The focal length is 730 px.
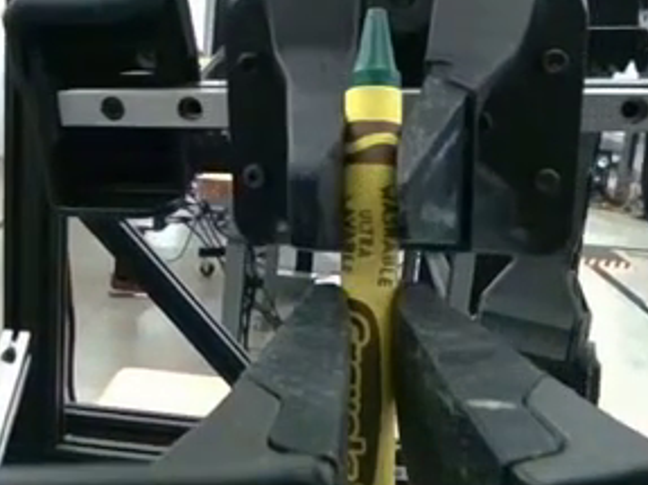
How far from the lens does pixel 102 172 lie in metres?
0.195

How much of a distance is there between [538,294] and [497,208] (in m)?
0.374

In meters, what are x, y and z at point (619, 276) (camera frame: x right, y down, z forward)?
(1.678, 0.187, 4.280)

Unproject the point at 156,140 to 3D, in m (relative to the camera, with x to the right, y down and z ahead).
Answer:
(-0.044, -0.027, 0.190)

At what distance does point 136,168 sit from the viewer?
0.194 meters

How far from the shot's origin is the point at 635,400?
277.1cm

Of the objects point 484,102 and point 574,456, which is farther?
point 484,102

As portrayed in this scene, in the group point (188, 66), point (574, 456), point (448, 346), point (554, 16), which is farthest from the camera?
point (188, 66)

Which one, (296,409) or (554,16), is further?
(554,16)

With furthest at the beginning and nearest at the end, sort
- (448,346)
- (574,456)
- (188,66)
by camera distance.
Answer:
(188,66) > (448,346) > (574,456)

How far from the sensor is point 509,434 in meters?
0.067

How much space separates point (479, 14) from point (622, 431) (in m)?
0.104

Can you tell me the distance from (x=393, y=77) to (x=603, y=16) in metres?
0.419

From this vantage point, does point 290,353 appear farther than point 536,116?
No

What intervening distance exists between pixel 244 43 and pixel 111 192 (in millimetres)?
63

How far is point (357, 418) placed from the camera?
99 mm

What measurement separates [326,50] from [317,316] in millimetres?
76

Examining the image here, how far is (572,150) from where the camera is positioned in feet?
0.496

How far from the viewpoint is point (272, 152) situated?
160 millimetres

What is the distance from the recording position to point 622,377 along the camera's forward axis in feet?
9.613

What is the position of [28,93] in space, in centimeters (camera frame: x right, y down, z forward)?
(-7.4, -3.7, 17.8)

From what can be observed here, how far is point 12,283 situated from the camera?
0.504 meters

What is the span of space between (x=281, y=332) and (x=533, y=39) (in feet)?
0.298
